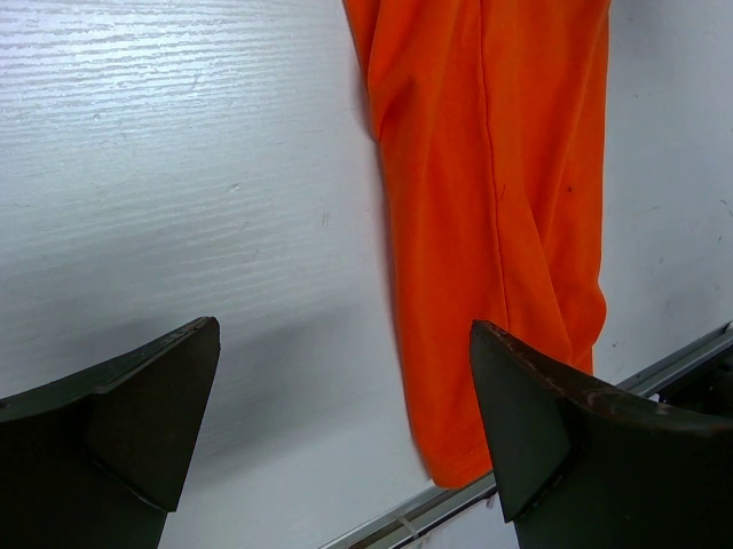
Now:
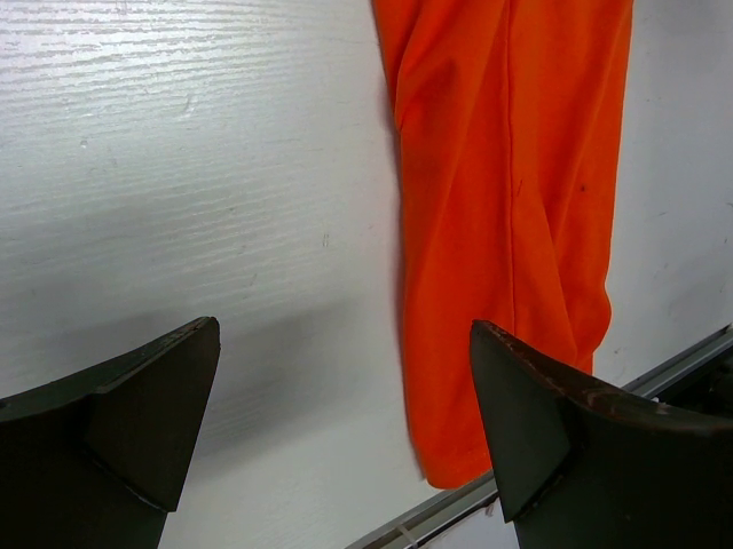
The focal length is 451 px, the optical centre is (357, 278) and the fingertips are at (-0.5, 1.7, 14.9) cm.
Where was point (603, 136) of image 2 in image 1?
[586, 139]
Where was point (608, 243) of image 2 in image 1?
[599, 241]
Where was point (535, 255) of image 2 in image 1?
[524, 256]
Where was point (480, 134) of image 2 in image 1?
[460, 140]
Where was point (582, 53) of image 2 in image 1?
[560, 58]
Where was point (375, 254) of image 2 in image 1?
[367, 261]
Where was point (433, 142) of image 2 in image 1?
[413, 149]
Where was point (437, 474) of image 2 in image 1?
[441, 474]
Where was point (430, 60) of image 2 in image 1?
[400, 67]
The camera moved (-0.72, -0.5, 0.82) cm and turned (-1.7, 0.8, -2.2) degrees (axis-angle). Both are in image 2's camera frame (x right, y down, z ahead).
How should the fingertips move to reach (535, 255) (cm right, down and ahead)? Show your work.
Same point in image 1: (524, 256)
Lens distortion: small
Without the rotation = (524, 256) rotated by (1.7, -0.8, 2.2) degrees = (518, 249)
Shift in x = 518 − 535 = -17 px
Pixels from centre = 518 − 357 = 161 px
Depth = (focal length × move right − pixels from centre × move ahead) ÷ shift = (451 × (-0.72) − 161 × 0.82) ÷ (-17) = (-324.72 − 132.02) ÷ (-17) = -456.74 ÷ (-17) = 26.9 cm
Right of the camera = (x − centre x) × depth ÷ focal length = (535 − 357) × 26.9 ÷ 451 = 10.6 cm
Down from the camera = (y − centre y) × depth ÷ focal length = (255 − 278) × 26.9 ÷ 451 = -1.4 cm
Offset = (right, down, depth) − fingertips = (10.6, -1.4, 26.9) − (-0.5, 1.7, 14.9) = (11.1, -3.1, 12.0) cm
Between the fingers? no
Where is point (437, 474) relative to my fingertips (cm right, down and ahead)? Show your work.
Same point in image 1: (441, 474)
Lens distortion: small
Without the rotation = (441, 474) rotated by (1.7, -0.8, 2.2) degrees = (426, 461)
Shift in y = 461 − 474 = -13 px
Pixels from centre = 461 − 278 = 183 px
Depth = (focal length × move down − pixels from centre × move ahead) ÷ shift = (451 × (-0.5) − 183 × 0.82) ÷ (-13) = (-225.5 − 150.06) ÷ (-13) = -375.56 ÷ (-13) = 28.9 cm
Right of the camera = (x − centre x) × depth ÷ focal length = (437 − 357) × 28.9 ÷ 451 = 5.1 cm
Down from the camera = (y − centre y) × depth ÷ focal length = (474 − 278) × 28.9 ÷ 451 = 12.6 cm
Offset = (right, down, depth) − fingertips = (5.1, 12.6, 28.9) − (-0.5, 1.7, 14.9) = (5.6, 10.9, 14.0) cm
Between the fingers? no
